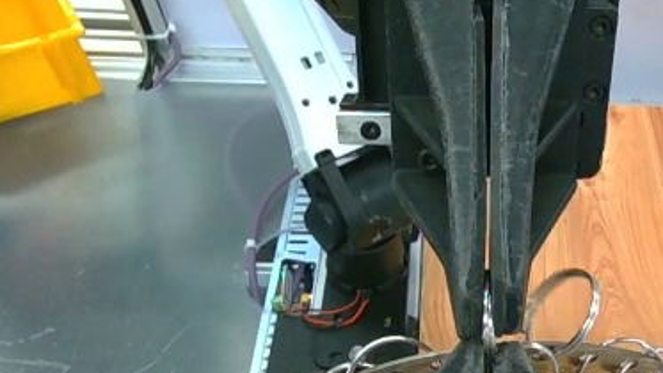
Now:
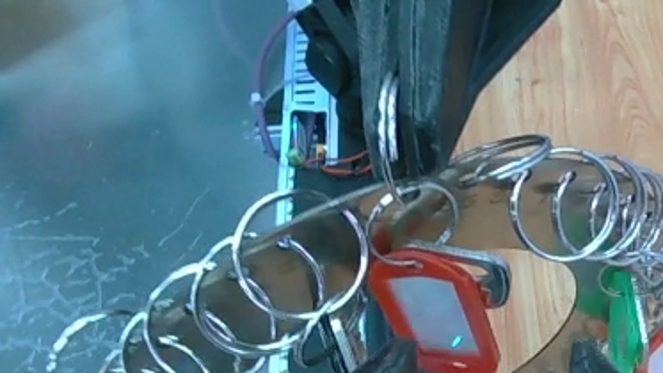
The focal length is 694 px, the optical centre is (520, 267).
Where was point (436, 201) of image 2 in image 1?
moved
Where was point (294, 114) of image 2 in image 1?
[284, 262]
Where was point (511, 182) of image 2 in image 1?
moved
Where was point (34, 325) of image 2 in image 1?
out of view
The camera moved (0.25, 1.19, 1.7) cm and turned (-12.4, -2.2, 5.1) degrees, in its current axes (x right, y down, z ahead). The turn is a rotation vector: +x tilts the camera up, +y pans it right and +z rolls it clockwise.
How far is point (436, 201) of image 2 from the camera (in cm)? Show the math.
In image 1: it moved, so can't triangulate
Estimated depth ≈ 12.0 cm
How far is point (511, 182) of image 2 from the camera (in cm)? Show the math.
In image 1: it moved, so can't triangulate
Estimated depth ≈ 12.3 cm
